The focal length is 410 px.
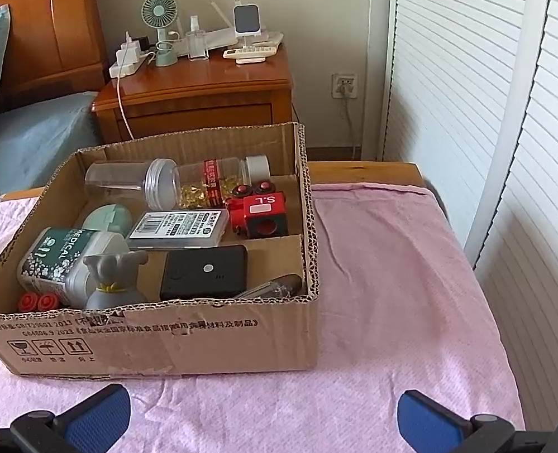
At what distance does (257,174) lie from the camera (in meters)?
0.39

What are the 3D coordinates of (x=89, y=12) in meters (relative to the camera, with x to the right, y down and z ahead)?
(-0.499, -0.607, 0.946)

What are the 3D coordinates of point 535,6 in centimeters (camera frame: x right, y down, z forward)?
(33.7, -31.0, 42.2)

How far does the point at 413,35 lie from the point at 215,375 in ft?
3.41

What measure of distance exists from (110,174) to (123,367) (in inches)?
8.44

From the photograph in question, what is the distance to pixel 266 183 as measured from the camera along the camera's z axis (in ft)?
1.27

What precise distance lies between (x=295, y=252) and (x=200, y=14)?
3.538ft

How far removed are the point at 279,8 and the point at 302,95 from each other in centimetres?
31.0

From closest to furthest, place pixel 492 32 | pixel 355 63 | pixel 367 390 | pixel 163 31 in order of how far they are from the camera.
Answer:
pixel 367 390
pixel 492 32
pixel 163 31
pixel 355 63

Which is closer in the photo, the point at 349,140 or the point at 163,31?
the point at 163,31

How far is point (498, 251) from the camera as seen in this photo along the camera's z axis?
0.61 metres

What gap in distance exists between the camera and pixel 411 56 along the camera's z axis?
3.412ft

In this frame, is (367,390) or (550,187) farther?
(550,187)

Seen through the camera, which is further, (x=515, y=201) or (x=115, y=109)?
(x=115, y=109)

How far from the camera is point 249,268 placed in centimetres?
33.8

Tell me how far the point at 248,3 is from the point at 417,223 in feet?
3.39

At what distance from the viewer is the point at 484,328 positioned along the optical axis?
301 mm

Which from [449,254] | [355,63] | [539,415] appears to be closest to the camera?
[449,254]

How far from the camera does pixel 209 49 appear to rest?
3.660ft

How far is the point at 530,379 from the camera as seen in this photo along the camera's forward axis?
49.8 cm

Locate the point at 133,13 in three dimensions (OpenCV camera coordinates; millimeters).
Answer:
(-430, -671, 1106)

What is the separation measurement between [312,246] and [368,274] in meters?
0.10

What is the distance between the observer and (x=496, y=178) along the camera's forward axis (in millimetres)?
597
